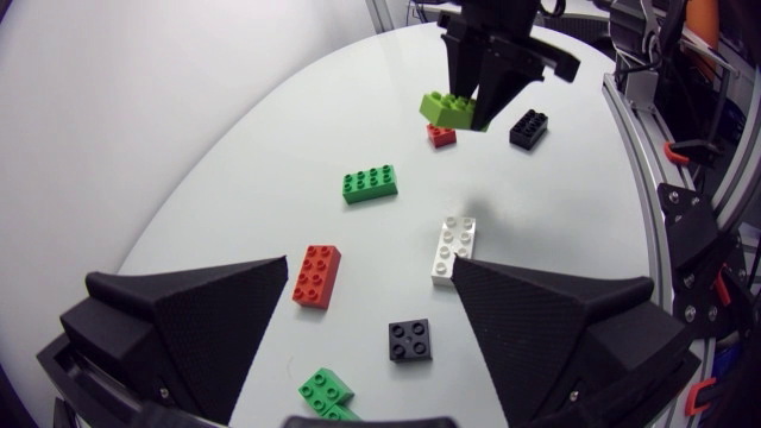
**Is the long red brick located at (316, 276) less than 4.7 cm wide?**
yes

**Looking through the camera, how would the long red brick located at (316, 276) have to move, left/right, up/down and forward/back, to end up at the small black brick located at (409, 340)?**
right 8.0 cm / down 3.2 cm / back 6.5 cm

